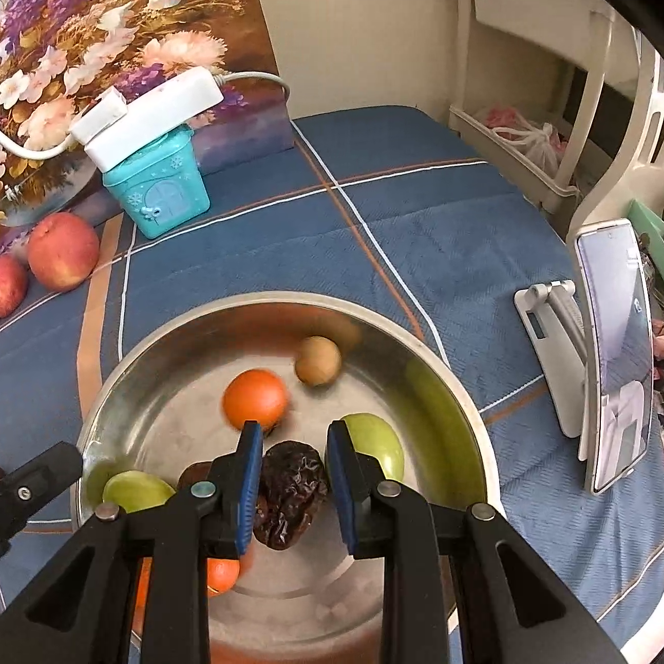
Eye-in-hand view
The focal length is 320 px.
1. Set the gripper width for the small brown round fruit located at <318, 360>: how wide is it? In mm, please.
Looks like 26 mm.
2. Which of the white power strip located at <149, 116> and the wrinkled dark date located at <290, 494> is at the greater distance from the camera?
I think the white power strip.
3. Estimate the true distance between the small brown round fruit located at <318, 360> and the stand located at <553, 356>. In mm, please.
164 mm or so.
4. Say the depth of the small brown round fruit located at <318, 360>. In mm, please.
165 mm, roughly.
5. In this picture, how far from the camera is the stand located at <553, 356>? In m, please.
It's about 0.160 m away.
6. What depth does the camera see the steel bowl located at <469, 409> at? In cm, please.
It's 13.2 cm away.
